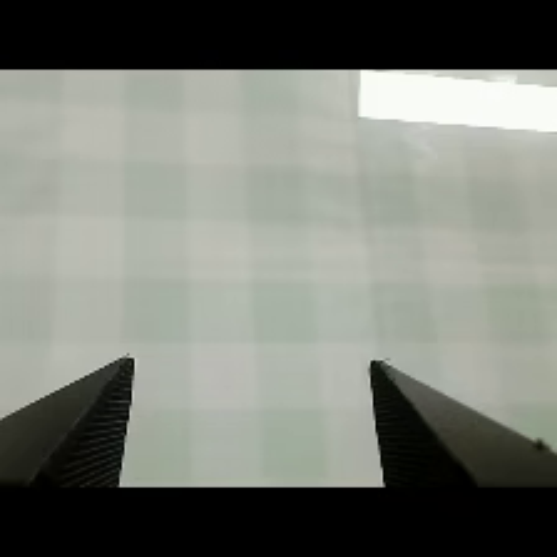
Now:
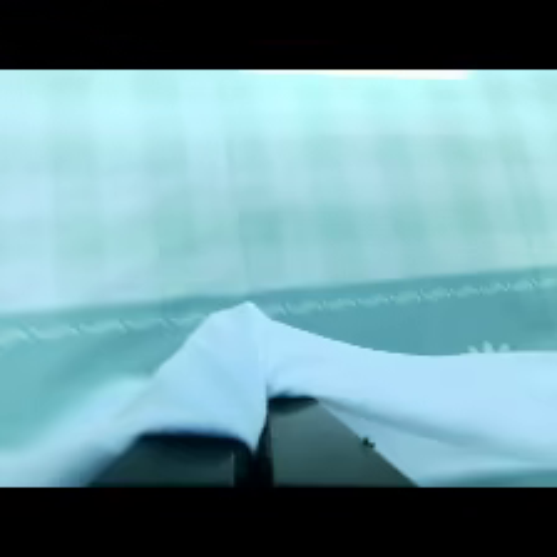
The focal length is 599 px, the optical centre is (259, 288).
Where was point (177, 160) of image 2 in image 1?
[311, 325]
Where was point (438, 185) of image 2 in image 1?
out of view
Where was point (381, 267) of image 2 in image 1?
out of view
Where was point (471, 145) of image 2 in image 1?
out of view
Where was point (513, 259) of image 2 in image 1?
out of view
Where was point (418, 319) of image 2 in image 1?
out of view
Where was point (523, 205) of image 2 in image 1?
out of view
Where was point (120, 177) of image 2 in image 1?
[231, 351]
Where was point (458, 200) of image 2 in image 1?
out of view
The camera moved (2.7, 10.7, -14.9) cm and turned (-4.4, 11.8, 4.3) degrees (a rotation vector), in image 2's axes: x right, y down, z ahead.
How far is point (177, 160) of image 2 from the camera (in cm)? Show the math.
Same point in image 1: (311, 325)
Lens distortion: small
With the camera's turn undone = (311, 325) rotated by (4.4, -11.8, -4.3) degrees = (188, 280)
Shift in y = 280 - 160 = 120 px
Pixels from centre = 280 - 288 = -8 px
Depth = (focal length * move down - pixels from centre * move ahead) / shift = (599 * 10.7 - (-8) * (-14.9)) / 120 = (6409.3 - 119.2) / 120 = 6290.1 / 120 = 52.4 cm
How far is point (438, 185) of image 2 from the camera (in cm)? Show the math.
Same point in image 1: out of view, so can't triangulate
Depth by eye ≈ 61.4 cm
